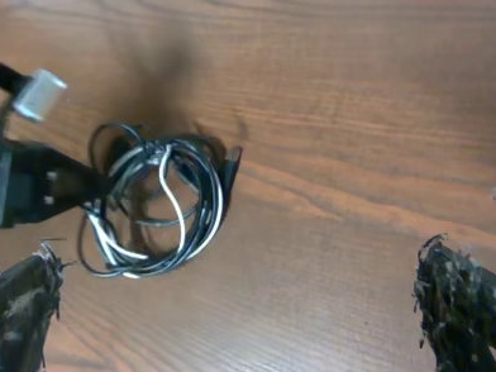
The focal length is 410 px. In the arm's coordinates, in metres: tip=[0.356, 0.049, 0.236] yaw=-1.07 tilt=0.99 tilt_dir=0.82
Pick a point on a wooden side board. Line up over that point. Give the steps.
Wooden side board: pixel (401, 53)
Going straight down, the gripper lands at: (375, 339)
Error right in the picture ≈ 0.059 m
Error up in the picture ≈ 0.229 m
Picture right, in the arm's axes = (cos(yaw), sin(yaw)) = (cos(-1.07), sin(-1.07)) = (0.480, -0.877)
Picture up, in the arm's axes = (-sin(yaw), cos(yaw)) = (0.877, 0.480)
Move = error right × picture right + error up × picture up = 0.059 × (0.480, -0.877) + 0.229 × (0.877, 0.480) = (0.229, 0.058) m
Target = tip + move = (0.356, 0.049) + (0.229, 0.058) = (0.585, 0.107) m
Distance to move = √(0.229² + 0.058²) = 0.236 m
Lined up already (within 0.02 m)? 0.236 ≥ 0.02, so no
